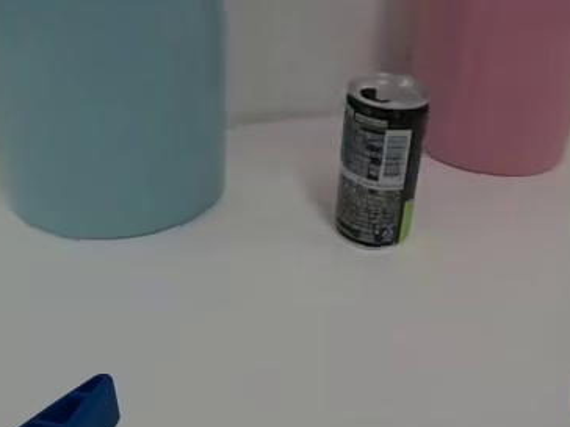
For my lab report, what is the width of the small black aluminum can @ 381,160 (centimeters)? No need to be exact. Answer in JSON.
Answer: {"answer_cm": 5}
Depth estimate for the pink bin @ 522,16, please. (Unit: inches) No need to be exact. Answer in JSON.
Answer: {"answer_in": 17}
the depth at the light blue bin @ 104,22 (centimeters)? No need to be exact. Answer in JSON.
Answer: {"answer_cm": 32}
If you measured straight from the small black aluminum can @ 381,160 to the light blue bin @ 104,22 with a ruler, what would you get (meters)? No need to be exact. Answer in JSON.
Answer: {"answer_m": 0.17}
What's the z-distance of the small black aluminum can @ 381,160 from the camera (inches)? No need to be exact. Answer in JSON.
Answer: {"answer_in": 15}
